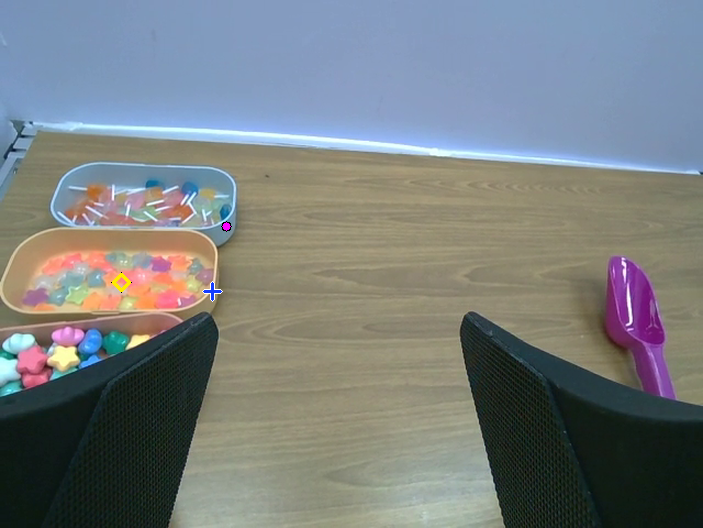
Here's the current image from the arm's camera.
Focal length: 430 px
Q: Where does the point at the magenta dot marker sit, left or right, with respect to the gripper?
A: left
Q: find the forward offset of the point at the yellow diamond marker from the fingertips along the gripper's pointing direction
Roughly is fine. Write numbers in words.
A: nineteen centimetres
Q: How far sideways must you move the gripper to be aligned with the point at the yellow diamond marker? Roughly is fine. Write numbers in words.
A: left: twenty-three centimetres
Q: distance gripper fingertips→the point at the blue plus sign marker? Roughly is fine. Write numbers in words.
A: thirty-one centimetres
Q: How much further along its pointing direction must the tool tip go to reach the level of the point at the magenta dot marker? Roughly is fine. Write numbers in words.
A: twenty-seven centimetres
